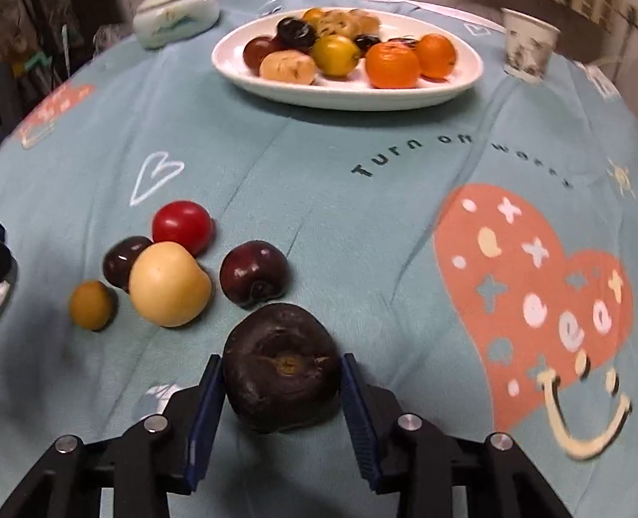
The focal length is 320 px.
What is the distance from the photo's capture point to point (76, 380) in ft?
0.404

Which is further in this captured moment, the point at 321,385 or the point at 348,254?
the point at 348,254

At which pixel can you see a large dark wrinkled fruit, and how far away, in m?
(282, 373), 0.103 m

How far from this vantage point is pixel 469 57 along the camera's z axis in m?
0.236

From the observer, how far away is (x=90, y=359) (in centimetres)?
13.0

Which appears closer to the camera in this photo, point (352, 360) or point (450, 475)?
point (450, 475)

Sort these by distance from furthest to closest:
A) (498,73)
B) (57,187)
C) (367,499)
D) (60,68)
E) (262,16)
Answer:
(60,68) > (262,16) > (498,73) > (57,187) > (367,499)

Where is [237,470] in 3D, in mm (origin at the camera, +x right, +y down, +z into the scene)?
(-32, 88, 107)

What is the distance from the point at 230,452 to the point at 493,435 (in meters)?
0.102

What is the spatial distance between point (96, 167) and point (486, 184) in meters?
0.293

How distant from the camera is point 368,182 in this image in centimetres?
18.2

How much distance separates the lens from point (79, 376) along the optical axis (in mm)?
125

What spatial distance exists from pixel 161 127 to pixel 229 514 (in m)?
0.272

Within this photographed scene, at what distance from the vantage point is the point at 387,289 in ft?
0.482

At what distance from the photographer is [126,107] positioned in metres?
0.256

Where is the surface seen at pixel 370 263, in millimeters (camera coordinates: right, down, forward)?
(25, 2, 154)

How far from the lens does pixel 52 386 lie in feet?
0.393

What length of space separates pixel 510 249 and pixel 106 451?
19.8cm
